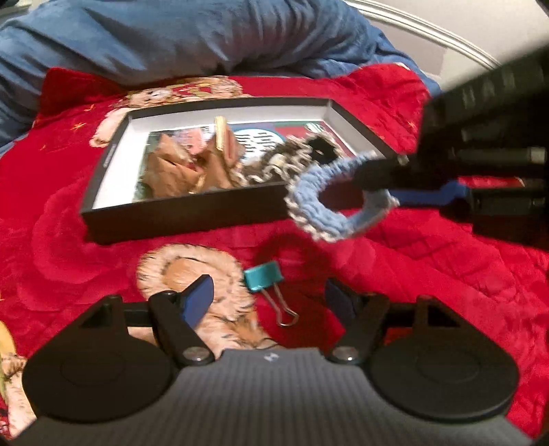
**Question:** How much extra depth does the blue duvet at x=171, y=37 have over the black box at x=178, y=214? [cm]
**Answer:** 22.0

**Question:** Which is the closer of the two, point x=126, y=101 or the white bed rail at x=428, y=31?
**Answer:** point x=126, y=101

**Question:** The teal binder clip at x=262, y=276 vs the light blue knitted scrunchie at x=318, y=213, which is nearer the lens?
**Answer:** light blue knitted scrunchie

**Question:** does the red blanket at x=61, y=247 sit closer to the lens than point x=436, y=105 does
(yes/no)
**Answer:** No.

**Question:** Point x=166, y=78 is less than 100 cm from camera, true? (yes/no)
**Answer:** Yes.

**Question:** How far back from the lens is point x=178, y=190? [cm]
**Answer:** 20.9

